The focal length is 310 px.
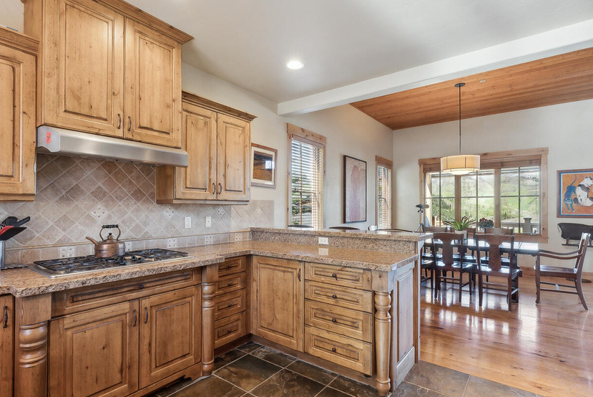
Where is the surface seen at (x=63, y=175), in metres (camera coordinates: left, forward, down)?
(1.68, 2.22, -0.16)

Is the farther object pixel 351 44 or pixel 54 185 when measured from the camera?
pixel 351 44

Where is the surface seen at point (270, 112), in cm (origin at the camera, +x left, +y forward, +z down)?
(34, 412, -112)

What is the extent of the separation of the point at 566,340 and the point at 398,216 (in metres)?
4.60

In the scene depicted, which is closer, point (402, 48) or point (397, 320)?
point (397, 320)

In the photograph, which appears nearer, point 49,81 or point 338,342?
point 49,81

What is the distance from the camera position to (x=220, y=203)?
3.03 metres

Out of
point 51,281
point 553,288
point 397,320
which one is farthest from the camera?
point 553,288

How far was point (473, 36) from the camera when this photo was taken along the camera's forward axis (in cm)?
263

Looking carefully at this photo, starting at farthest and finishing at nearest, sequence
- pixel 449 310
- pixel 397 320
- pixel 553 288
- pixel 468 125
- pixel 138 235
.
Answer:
pixel 468 125 > pixel 553 288 > pixel 449 310 > pixel 138 235 > pixel 397 320

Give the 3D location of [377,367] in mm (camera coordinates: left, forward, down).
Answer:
(-565, 2145, 1178)

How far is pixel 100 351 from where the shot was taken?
5.86 feet

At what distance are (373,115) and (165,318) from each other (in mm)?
5501

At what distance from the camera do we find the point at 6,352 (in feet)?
4.99

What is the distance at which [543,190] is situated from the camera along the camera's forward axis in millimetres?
5942

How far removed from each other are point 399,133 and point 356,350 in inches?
246

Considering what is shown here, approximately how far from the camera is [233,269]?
277 centimetres

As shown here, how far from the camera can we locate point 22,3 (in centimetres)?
210

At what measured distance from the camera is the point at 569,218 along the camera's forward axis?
572 centimetres

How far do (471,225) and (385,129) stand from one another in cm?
278

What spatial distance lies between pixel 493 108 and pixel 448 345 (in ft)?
16.2

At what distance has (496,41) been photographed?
2.69 m

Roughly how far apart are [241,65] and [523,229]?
6147 millimetres
